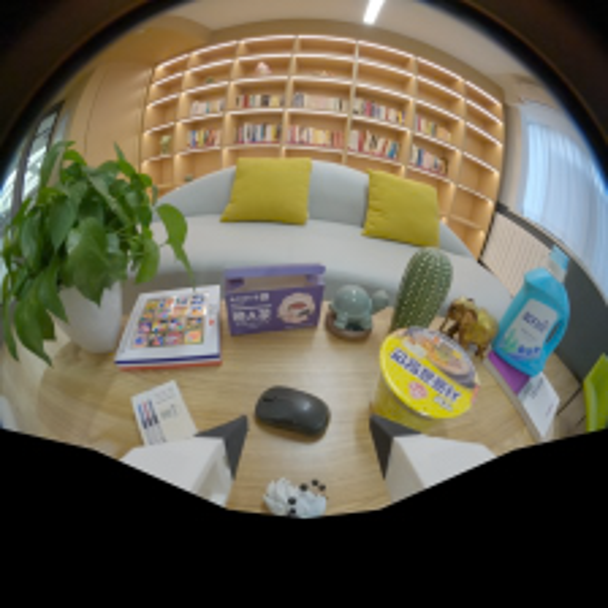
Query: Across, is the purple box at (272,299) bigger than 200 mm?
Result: no
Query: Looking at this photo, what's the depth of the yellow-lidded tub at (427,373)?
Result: 23.9 cm from the camera.
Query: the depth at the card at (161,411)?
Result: About 23.7 cm.
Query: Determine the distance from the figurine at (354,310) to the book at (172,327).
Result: It's about 31.0 cm.
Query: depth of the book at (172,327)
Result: Close to 36.1 cm.
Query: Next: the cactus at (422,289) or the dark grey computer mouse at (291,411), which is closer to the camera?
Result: I'd say the dark grey computer mouse.
